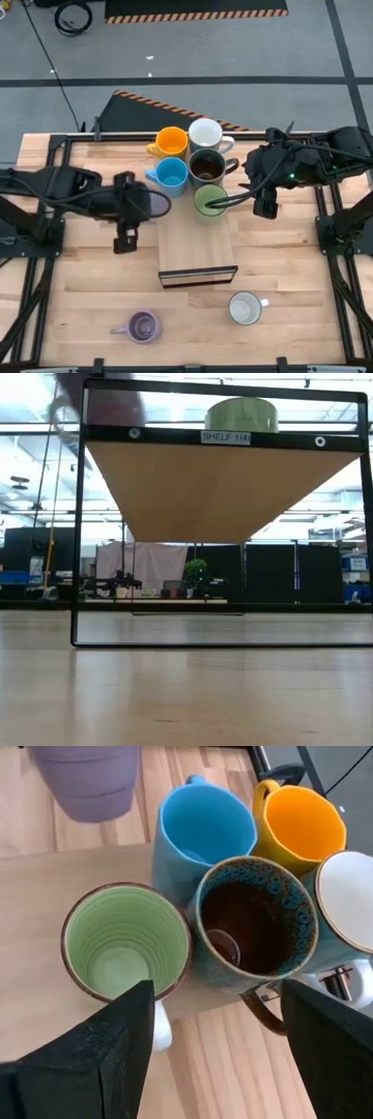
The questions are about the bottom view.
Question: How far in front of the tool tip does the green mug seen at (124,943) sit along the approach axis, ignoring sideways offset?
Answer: The green mug seen at (124,943) lies ahead of the gripper tips, along the gripper axis, by 143 millimeters.

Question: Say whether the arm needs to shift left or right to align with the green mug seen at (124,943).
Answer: To line up with the green mug seen at (124,943), the gripper must shift left.

